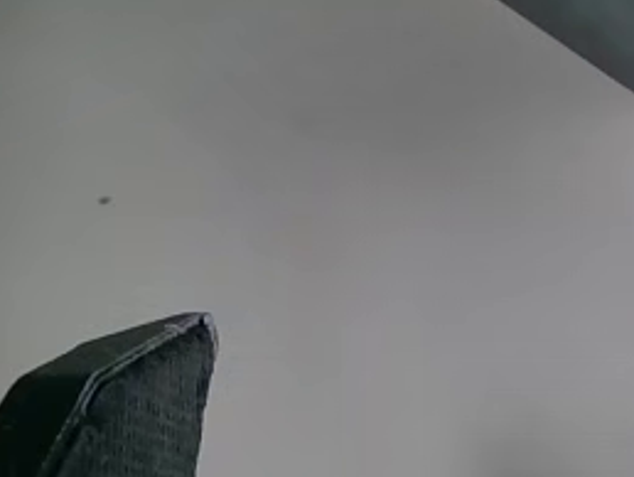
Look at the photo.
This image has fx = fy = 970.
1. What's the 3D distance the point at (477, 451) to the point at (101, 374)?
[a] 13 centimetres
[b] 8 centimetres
a
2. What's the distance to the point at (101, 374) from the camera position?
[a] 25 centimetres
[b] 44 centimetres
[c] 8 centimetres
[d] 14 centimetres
c
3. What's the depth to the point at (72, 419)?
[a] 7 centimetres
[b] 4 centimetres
a
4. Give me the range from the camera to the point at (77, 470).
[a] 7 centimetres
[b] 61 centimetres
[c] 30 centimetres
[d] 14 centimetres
a
